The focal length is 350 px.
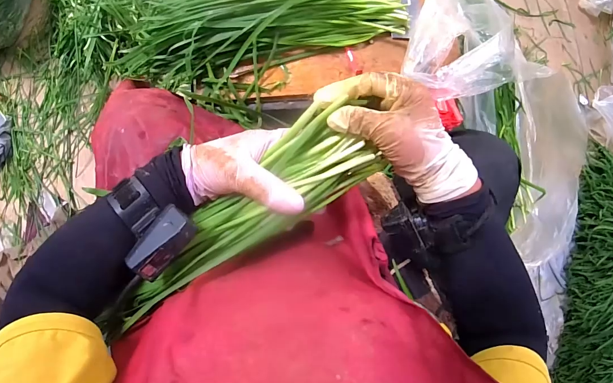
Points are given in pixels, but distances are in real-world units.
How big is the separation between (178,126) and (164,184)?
15.4cm

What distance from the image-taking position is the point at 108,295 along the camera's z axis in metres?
0.29

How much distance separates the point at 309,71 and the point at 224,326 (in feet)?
1.53

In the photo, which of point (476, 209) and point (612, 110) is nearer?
point (476, 209)

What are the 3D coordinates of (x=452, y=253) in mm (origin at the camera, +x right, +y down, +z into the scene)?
(135, 58, 299)

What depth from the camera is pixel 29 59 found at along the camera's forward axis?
0.83m

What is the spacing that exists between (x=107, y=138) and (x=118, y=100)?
56 millimetres

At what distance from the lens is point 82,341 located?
0.20 meters

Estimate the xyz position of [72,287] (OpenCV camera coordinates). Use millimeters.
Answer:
(-206, 89, 251)

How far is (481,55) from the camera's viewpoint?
0.48m

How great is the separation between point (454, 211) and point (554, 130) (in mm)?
583

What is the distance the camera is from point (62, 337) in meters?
0.19

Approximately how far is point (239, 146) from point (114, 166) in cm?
20.5

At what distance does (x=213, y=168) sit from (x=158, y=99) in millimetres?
219

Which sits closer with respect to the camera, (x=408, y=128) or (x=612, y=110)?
(x=408, y=128)

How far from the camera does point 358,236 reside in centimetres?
38.1

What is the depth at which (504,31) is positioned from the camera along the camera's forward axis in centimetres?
51.8

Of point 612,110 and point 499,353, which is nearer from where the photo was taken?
point 499,353

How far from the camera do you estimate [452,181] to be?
278 mm

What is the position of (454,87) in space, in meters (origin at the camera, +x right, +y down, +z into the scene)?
(0.231, -0.157, 0.488)

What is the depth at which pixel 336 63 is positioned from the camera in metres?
0.59
